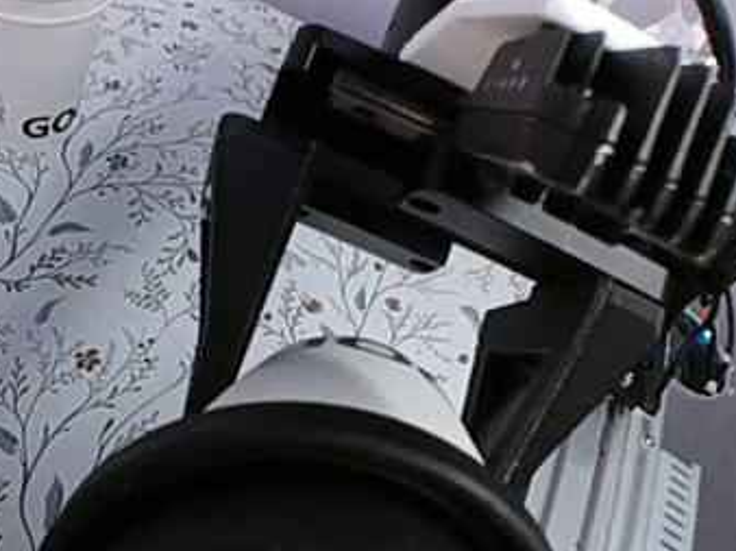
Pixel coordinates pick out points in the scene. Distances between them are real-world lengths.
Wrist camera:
* **point (114, 512) → point (131, 25) length:** 58.3 cm
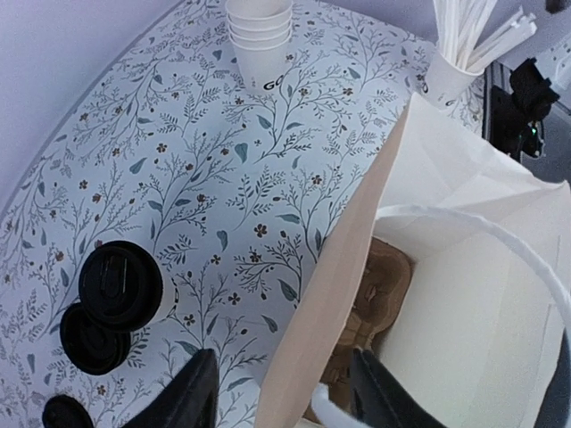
* **point (221, 193) → point (284, 78) length:** 23.2 cm
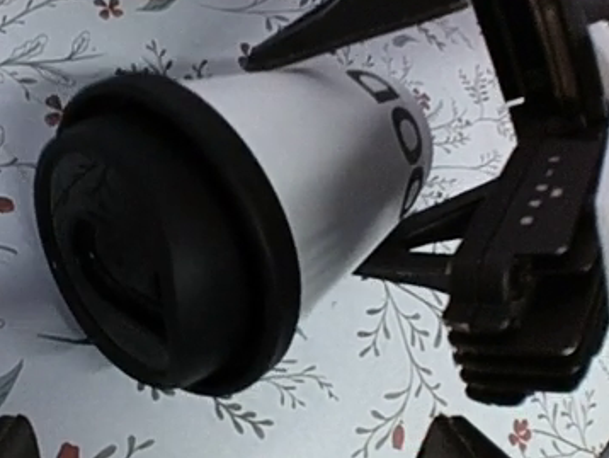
* **point (213, 331) → point (283, 252) length:** 2.3 cm
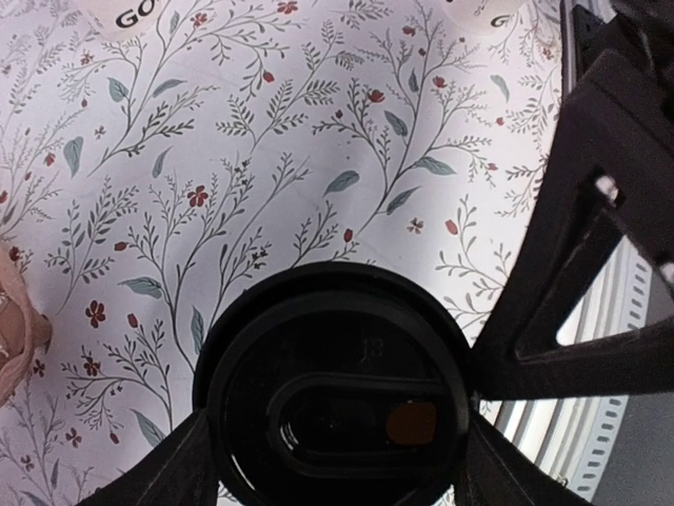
* **point (216, 459) → point (60, 426) length:** 19.8 cm
